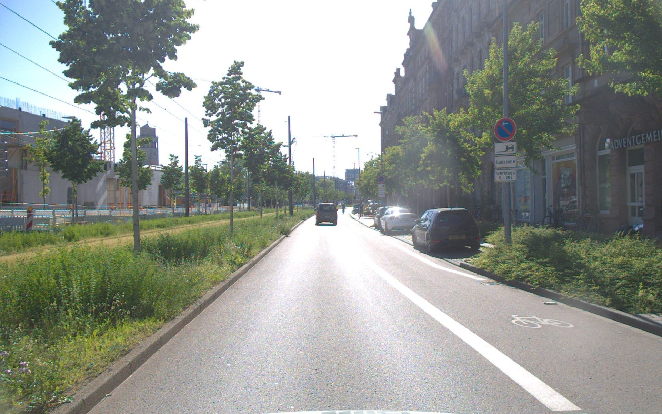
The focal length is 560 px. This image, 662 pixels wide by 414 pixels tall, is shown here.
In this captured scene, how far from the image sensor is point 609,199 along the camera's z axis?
2289 cm

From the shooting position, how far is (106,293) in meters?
7.36

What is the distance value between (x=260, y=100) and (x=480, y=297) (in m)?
11.8

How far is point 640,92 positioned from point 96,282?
9490 mm

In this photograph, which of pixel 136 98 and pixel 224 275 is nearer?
pixel 136 98

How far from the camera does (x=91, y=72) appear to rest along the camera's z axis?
28.8ft

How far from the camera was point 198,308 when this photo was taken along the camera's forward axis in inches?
305

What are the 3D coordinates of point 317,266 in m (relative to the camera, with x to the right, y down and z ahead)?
(-0.49, 1.55, 14.48)

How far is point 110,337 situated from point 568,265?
26.2 feet

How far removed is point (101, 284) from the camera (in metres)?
7.23

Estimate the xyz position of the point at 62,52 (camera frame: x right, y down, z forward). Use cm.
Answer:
(-462, -243, 941)

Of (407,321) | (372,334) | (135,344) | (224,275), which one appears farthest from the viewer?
(224,275)

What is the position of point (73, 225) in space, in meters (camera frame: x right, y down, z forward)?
(-13.07, 1.05, 27.65)

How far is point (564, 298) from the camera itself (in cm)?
957

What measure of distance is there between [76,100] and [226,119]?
31.8 ft

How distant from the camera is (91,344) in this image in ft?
18.7

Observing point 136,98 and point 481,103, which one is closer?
point 136,98

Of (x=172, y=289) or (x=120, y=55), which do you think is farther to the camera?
(x=120, y=55)

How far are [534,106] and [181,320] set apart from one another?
1644 cm

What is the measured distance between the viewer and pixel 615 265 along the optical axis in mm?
9100

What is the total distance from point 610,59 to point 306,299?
7079 mm

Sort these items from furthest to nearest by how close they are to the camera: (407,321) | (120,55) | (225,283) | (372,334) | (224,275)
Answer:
1. (224,275)
2. (225,283)
3. (120,55)
4. (407,321)
5. (372,334)

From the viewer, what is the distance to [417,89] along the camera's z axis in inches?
2637
